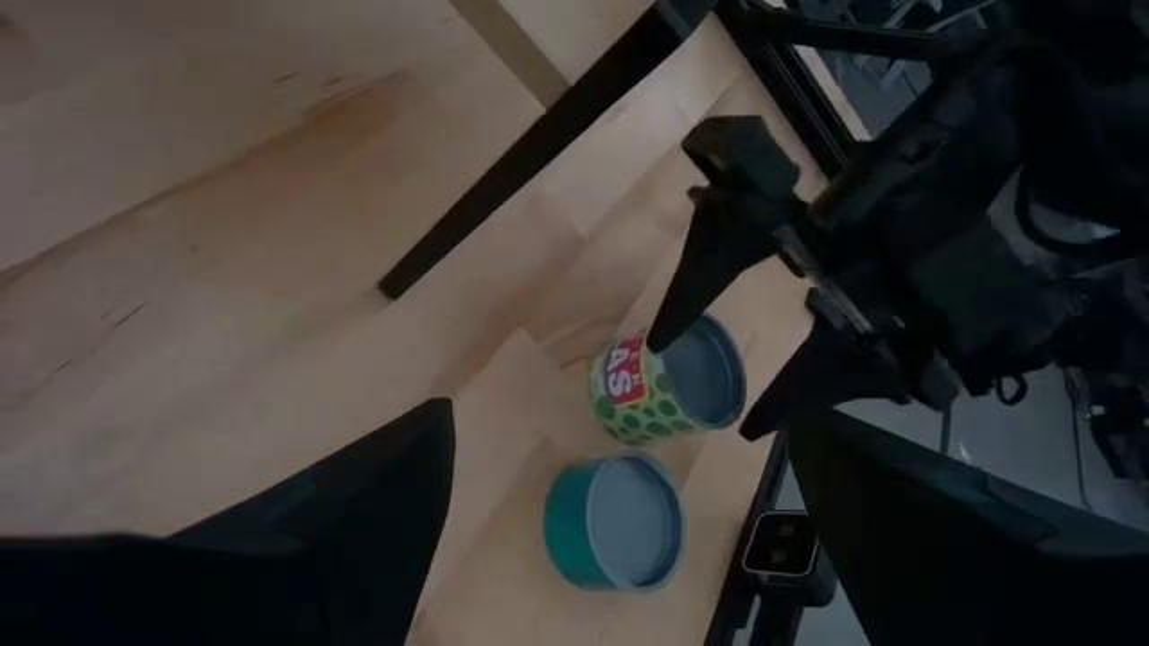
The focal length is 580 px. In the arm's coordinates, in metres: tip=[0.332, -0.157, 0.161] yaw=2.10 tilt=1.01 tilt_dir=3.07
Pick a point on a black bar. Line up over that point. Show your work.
Black bar: pixel (600, 88)
Where the gripper would land: (319, 510)
Offset right in the picture ≈ -0.004 m
Offset up in the picture ≈ 0.087 m
Picture right, in the arm's axes = (cos(yaw), sin(yaw)) = (cos(2.10), sin(2.10)) = (-0.505, 0.863)
Picture up, in the arm's axes = (-sin(yaw), cos(yaw)) = (-0.863, -0.505)
Move = offset right · picture right + offset up · picture up = -0.004 · (-0.505, 0.863) + 0.087 · (-0.863, -0.505) = (-0.073, -0.047) m
New position = tip + move = (0.332, -0.157) + (-0.073, -0.047) = (0.259, -0.204) m
Length of the move = √((-0.073)² + (-0.047)²) = 0.087 m
Lined up already (within 0.02 m)? 0.087 ≥ 0.02, so no
